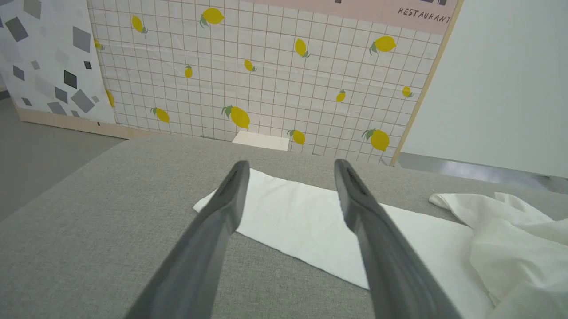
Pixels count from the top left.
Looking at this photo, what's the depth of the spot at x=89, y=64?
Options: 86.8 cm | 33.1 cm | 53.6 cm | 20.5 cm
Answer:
86.8 cm
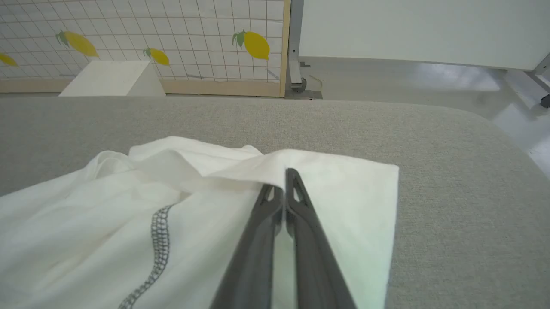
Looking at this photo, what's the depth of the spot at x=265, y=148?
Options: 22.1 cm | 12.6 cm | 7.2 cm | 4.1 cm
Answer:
22.1 cm
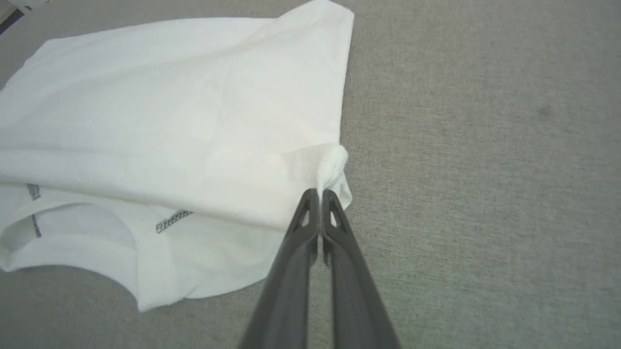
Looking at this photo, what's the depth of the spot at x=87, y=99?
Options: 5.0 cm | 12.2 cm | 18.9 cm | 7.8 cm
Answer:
18.9 cm
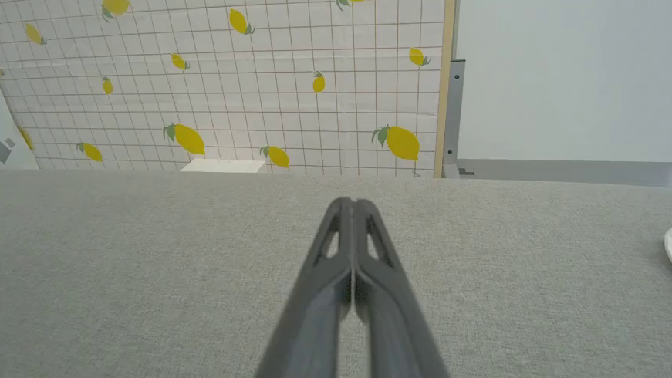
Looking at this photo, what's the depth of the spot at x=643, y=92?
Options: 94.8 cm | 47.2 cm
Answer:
94.8 cm
